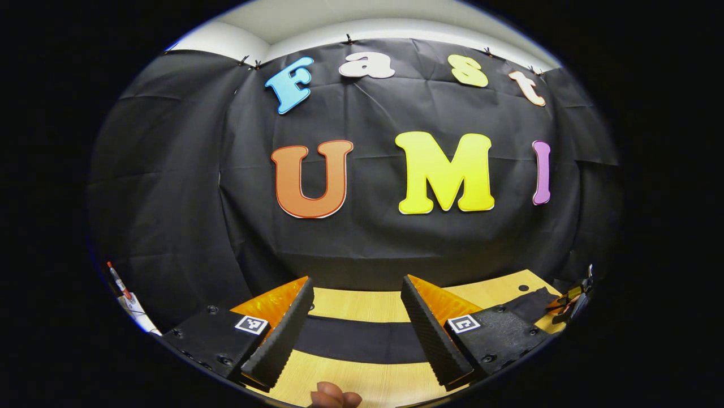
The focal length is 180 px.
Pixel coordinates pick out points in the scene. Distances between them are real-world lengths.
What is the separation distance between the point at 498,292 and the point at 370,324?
0.508m

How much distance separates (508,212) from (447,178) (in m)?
0.309

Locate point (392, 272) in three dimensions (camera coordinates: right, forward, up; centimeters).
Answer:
(11.2, 60.5, -26.7)

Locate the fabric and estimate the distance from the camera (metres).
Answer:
(356, 340), 0.384 metres

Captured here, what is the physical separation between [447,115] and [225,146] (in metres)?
0.954

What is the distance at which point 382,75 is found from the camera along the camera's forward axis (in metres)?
0.564

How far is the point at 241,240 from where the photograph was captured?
2.253 feet

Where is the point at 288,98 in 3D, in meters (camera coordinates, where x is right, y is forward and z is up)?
(-0.333, 0.640, 0.561)

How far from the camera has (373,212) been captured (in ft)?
1.901

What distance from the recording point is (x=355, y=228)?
1.948 ft

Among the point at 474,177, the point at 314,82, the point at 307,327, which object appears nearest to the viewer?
the point at 307,327

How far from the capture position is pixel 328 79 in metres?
0.606

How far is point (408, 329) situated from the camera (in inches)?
16.34

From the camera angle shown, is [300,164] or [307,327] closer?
[307,327]

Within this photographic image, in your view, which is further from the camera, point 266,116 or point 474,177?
point 266,116

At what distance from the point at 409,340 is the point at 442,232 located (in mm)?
407

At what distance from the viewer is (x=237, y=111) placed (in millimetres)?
622

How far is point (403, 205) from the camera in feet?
1.847
